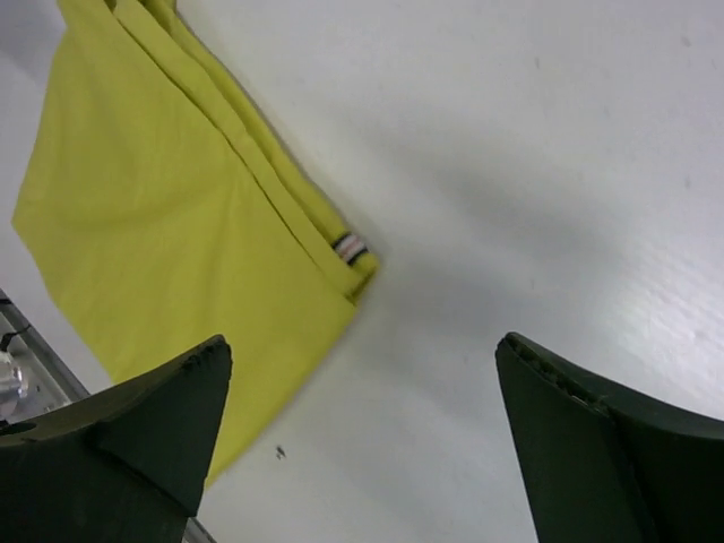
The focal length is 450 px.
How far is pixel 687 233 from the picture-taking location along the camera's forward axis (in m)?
0.22

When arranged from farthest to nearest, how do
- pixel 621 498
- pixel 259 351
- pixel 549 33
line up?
pixel 259 351
pixel 549 33
pixel 621 498

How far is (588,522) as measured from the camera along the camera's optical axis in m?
0.09

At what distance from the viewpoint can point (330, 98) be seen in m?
0.31

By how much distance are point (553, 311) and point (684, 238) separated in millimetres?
74

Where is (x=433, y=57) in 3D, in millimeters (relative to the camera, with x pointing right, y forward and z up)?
(41, 275, 135)

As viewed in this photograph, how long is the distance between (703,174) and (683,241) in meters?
0.03

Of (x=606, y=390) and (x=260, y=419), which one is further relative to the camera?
(x=260, y=419)

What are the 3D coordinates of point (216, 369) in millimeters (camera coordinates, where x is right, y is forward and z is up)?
(-45, 132, -28)

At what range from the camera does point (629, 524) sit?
74mm

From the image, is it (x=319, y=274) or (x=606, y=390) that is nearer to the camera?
(x=606, y=390)

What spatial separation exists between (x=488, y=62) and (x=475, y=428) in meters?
0.22

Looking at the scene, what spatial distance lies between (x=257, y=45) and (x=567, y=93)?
223mm

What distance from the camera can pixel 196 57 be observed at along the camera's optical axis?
341 mm

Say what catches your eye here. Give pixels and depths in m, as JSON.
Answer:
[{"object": "trousers", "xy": [170, 227], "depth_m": 0.357}]

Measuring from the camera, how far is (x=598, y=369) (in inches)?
9.59

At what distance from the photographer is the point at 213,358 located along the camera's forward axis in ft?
0.43

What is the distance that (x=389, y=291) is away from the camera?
11.57 inches
